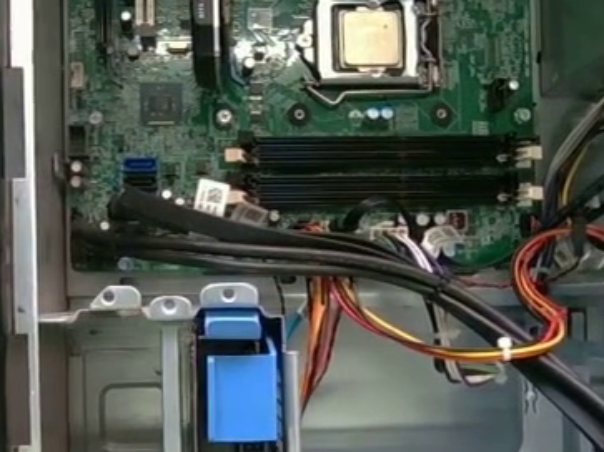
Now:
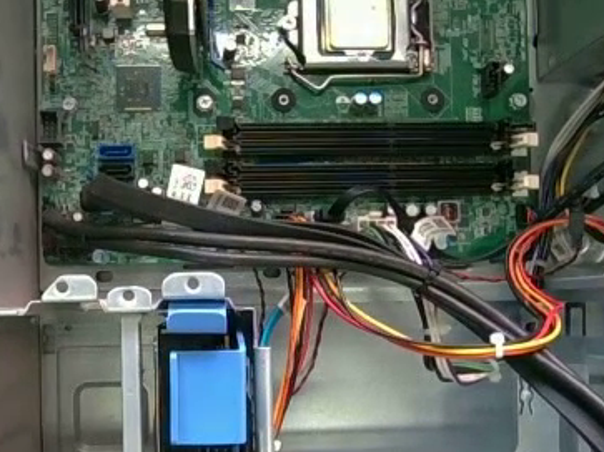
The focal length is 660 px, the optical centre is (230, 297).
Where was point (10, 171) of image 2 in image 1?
[43, 184]
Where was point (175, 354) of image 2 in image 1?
[212, 359]
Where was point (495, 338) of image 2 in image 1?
[502, 342]
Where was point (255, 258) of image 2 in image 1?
[277, 267]
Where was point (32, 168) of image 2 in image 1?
[60, 180]
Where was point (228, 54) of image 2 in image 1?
[247, 70]
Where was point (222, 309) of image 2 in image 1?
[255, 317]
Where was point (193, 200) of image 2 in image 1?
[219, 212]
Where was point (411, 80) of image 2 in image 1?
[421, 95]
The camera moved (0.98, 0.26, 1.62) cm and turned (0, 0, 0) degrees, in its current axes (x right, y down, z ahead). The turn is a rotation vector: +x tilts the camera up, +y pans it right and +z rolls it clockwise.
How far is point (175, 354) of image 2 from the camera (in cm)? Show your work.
Same point in image 1: (212, 359)
Lens distortion: small
Corrected for the turn = (212, 359) rotated by (0, 0, 0) degrees = (212, 359)
Parallax in x = 212 - 175 = 37 px
Pixels from centre = 212 - 230 = -18 px
Depth = (focal length × move right - pixels from centre × move ahead) / parallax = (660 × 0.98 - (-18) × 1.62) / 37 = (646.8 - (-29.16)) / 37 = 675.96 / 37 = 18.3 cm
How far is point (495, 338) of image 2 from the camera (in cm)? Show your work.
Same point in image 1: (502, 342)
Lens distortion: small
Corrected for the turn = (502, 342) rotated by (0, 0, 0) degrees = (502, 342)
Parallax in x = 502 - 495 = 7 px, too small to triangulate
Depth by eye ≈ 24.0 cm
